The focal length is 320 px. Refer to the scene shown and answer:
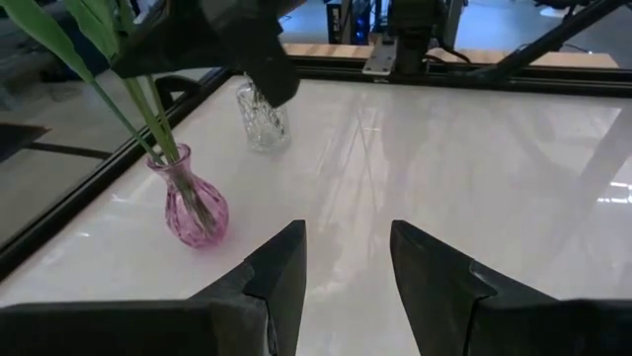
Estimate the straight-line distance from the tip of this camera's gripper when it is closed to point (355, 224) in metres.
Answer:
0.243

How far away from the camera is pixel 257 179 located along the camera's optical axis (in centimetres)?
41.9

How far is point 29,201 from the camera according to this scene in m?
1.696

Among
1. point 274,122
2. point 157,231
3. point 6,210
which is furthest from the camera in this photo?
point 6,210

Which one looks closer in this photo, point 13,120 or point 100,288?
point 100,288

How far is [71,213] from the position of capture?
15.39 inches

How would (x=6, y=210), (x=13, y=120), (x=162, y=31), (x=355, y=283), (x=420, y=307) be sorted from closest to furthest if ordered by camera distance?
(x=420, y=307)
(x=162, y=31)
(x=355, y=283)
(x=6, y=210)
(x=13, y=120)

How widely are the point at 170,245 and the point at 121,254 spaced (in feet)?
0.172

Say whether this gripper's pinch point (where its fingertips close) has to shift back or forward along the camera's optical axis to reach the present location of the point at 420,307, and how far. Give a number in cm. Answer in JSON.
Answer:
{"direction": "back", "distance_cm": 2.8}

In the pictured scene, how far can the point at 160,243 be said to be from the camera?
352 millimetres

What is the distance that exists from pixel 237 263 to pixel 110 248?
0.152m

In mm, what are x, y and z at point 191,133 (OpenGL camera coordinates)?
(-207, 76, -516)

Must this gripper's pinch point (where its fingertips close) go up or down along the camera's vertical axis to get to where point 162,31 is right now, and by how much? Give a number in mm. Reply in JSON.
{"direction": "up", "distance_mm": 109}

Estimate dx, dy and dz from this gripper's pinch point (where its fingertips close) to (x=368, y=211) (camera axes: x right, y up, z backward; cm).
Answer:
(4.6, -1.5, -25.2)

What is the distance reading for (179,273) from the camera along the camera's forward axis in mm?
322

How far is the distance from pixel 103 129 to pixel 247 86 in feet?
7.511

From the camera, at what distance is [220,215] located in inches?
12.66

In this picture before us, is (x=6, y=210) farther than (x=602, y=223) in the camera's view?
Yes

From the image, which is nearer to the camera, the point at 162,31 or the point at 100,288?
the point at 162,31

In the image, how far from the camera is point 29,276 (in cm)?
33.3

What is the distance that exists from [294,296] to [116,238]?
1.187 feet

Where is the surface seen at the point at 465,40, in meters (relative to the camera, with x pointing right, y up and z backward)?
(1.177, 1.134, -2.552)

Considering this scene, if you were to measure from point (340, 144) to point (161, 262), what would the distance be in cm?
27.0

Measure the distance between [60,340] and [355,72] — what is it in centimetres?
61.1

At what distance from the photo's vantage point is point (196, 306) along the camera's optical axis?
0.117 ft

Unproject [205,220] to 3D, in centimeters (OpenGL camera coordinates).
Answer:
(-11.1, -3.8, -31.4)

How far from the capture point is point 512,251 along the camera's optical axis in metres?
0.309
